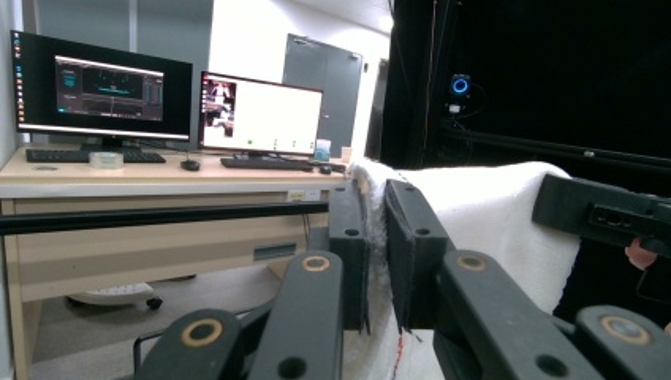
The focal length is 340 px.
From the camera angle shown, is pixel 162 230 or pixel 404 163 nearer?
pixel 162 230

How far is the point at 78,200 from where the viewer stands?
3.547 feet

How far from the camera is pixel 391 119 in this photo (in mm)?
1402

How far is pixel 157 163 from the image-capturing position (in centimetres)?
137.2

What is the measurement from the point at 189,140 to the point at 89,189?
58.9 centimetres

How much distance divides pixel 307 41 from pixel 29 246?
413.8 cm

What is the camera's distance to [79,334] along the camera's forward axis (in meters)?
1.417

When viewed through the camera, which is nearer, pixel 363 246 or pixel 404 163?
pixel 363 246

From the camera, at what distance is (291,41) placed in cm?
443.9

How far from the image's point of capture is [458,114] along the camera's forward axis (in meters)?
1.436

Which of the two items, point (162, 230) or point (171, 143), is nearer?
point (162, 230)

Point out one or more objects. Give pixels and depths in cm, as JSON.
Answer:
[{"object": "desk", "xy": [143, 178], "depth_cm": 118.9}]

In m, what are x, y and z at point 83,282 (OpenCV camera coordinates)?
(-0.876, 0.320, 1.180)

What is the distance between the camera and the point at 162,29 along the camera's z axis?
1623 millimetres

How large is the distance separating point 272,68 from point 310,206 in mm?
3563

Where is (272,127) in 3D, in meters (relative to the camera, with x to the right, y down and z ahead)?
(-0.322, -0.320, 1.754)

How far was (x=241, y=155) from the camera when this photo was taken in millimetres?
1716

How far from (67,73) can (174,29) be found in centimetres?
54.2
